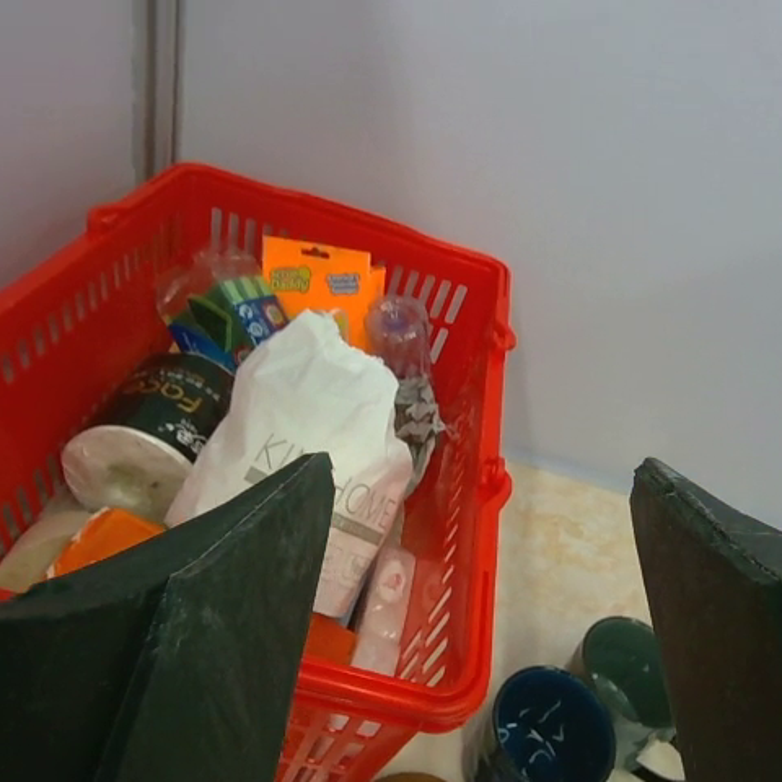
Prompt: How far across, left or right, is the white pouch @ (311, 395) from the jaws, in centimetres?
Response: left by 10.1 centimetres

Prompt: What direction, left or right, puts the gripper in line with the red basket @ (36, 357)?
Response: left

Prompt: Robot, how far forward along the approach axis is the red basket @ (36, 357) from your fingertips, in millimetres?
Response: about 193 millimetres

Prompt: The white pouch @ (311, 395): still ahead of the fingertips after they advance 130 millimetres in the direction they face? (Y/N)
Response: Y

